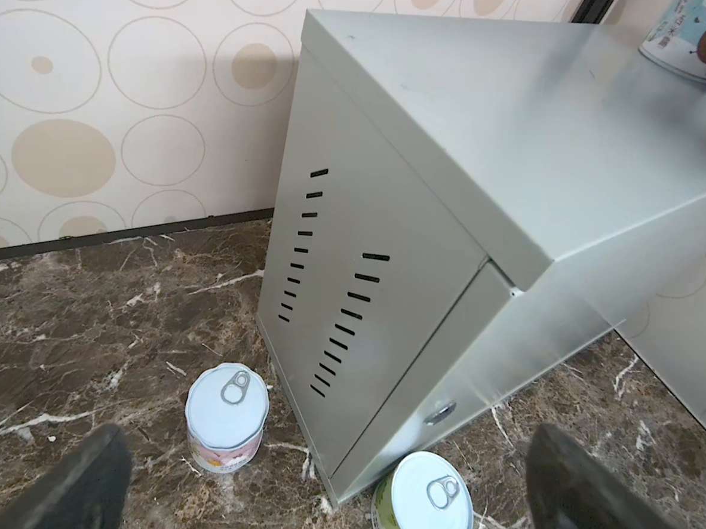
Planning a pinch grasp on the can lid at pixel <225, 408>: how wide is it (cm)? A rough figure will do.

7

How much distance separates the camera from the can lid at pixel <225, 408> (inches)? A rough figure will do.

14

